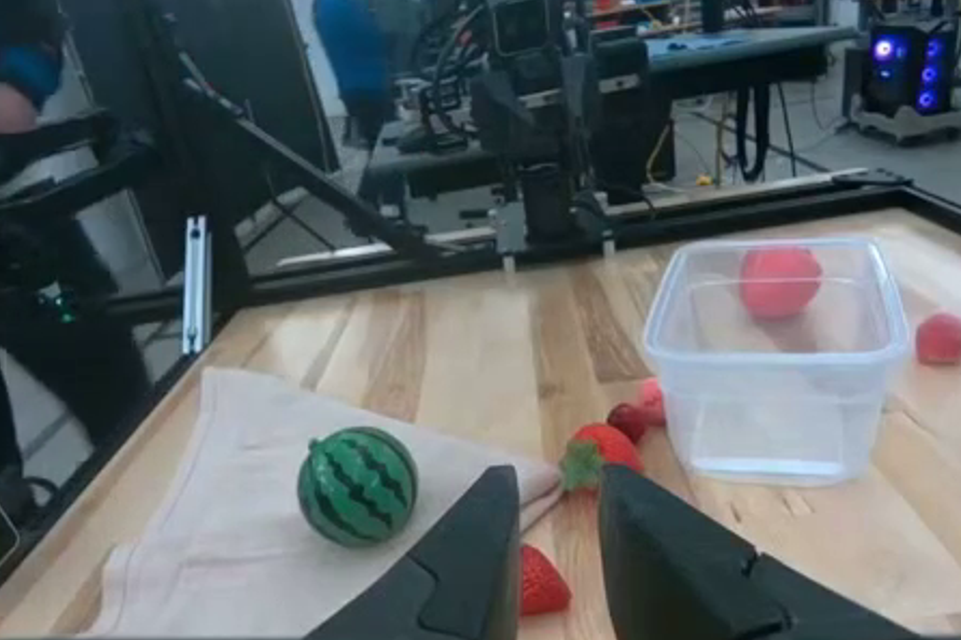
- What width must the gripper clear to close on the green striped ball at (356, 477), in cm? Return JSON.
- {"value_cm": 6.0}
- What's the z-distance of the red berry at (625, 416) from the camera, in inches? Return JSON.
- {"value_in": 16.8}
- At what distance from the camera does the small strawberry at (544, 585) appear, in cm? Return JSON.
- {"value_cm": 31.2}
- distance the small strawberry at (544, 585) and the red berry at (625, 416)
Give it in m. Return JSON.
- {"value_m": 0.144}
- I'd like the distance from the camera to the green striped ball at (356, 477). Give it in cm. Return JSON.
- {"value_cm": 35.0}
